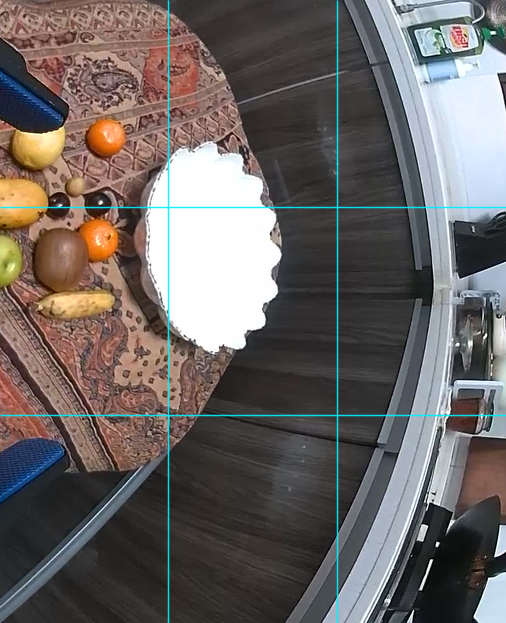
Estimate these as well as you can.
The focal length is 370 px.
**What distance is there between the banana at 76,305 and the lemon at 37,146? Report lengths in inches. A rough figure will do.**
7 in.

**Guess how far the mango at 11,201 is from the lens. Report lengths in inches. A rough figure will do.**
11 in.

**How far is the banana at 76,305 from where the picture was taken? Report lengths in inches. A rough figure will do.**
14 in.

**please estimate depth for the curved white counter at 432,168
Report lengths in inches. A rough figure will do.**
22 in.

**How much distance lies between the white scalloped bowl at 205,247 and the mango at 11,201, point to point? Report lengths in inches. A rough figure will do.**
12 in.

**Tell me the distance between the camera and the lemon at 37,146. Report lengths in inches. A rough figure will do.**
11 in.

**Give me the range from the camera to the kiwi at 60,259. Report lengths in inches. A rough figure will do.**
12 in.

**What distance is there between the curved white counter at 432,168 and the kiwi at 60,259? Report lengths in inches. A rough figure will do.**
23 in.

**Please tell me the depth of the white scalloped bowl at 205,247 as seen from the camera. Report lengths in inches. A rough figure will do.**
22 in.

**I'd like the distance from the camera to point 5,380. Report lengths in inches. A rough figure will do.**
12 in.

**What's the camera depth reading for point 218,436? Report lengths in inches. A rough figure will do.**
22 in.

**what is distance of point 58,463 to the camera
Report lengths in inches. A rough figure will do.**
4 in.

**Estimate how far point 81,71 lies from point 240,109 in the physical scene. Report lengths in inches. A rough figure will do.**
15 in.

